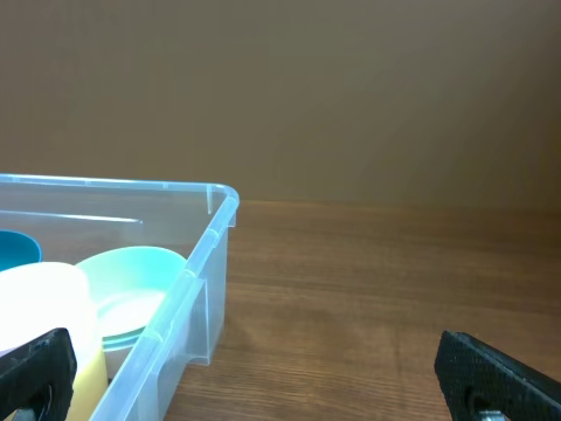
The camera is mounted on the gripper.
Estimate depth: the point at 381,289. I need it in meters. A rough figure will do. The camera is 0.43 m from the point at 381,289.
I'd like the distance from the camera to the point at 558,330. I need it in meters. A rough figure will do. Maybe 0.37 m.
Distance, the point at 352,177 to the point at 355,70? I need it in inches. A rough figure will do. Approximately 6 in.
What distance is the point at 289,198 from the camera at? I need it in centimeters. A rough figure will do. Around 64 cm.
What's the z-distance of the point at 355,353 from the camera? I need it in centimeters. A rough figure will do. 34 cm, roughly.
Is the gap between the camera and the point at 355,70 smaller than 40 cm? No.
